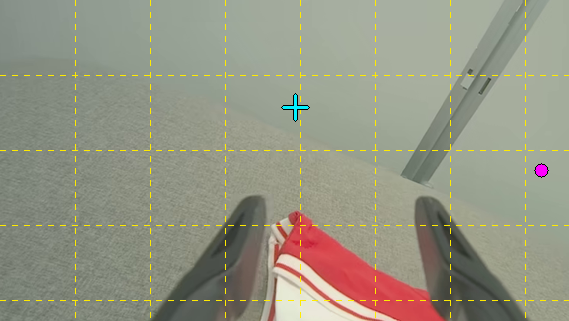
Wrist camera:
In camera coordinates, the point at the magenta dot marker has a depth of 0.685 m.
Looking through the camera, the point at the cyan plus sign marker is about 0.701 m away.
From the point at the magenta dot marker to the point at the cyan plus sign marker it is 0.500 m.
